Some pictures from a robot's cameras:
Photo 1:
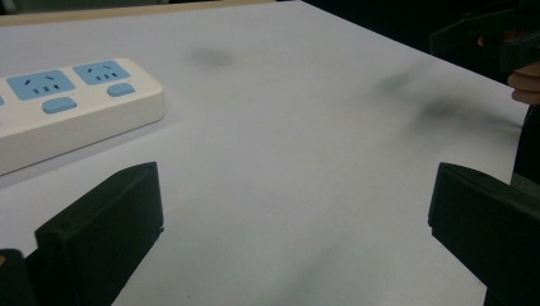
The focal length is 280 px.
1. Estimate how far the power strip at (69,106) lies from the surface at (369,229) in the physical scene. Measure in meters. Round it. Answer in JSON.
{"value_m": 0.23}
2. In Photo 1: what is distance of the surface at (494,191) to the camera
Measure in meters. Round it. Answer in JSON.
{"value_m": 0.07}
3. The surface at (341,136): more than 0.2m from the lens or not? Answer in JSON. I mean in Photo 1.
{"value": true}
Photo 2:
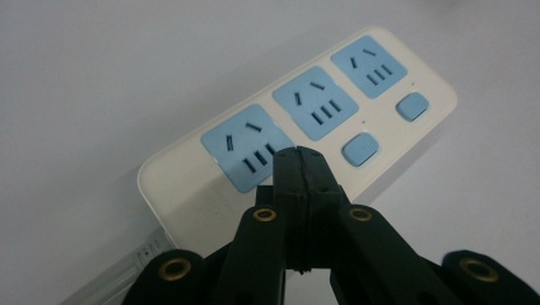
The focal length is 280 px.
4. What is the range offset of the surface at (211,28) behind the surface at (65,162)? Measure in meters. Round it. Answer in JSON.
{"value_m": 0.04}
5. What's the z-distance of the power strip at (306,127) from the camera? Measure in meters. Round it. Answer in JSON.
{"value_m": 0.13}
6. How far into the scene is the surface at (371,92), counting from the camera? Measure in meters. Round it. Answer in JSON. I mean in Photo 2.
{"value_m": 0.15}
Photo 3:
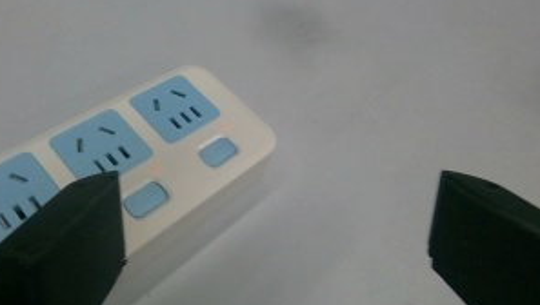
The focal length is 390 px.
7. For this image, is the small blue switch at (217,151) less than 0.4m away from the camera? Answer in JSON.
{"value": true}
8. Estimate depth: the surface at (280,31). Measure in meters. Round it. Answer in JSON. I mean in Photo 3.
{"value_m": 0.30}
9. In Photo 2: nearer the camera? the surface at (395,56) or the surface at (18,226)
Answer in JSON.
{"value": "surface at (18,226)"}
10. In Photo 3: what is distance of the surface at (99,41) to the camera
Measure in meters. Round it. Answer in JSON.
{"value_m": 0.25}
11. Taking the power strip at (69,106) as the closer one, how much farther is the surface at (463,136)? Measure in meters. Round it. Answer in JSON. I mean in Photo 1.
{"value_m": 0.13}
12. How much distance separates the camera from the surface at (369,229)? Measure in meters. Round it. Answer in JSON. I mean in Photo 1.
{"value_m": 0.20}
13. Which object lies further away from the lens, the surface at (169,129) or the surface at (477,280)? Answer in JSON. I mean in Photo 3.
{"value": "surface at (169,129)"}
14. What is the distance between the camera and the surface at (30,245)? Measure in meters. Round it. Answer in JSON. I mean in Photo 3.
{"value_m": 0.06}
